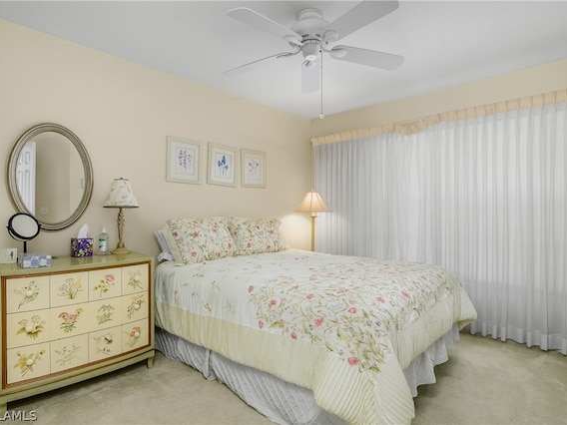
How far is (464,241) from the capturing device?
136 inches

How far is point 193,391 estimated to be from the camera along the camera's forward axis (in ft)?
7.52

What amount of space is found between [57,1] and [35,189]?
127 cm

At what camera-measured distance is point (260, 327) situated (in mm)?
2044

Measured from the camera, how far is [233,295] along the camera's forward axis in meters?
2.24

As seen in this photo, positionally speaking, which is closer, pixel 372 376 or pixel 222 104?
pixel 372 376

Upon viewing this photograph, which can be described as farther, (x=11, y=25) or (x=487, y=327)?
(x=487, y=327)

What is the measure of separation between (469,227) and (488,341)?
3.49 ft

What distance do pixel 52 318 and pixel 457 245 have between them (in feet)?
11.4

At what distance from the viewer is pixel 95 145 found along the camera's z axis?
285cm

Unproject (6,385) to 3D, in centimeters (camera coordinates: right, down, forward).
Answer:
(-158, 99, 199)

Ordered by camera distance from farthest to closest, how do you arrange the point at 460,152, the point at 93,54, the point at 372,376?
the point at 460,152 > the point at 93,54 > the point at 372,376

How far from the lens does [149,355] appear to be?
103 inches

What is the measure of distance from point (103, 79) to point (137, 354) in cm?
222

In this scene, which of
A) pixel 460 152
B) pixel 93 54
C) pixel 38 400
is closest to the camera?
pixel 38 400

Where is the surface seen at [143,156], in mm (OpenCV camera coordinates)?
(-1272, -512, 3160)

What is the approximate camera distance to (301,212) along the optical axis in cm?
471

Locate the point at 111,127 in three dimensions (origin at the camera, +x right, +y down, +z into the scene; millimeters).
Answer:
(-1456, -722, 2948)

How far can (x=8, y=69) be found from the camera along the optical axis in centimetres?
245

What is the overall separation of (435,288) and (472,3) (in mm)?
1845

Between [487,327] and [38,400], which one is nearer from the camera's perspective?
[38,400]

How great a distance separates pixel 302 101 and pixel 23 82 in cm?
267

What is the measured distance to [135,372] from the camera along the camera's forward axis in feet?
8.44
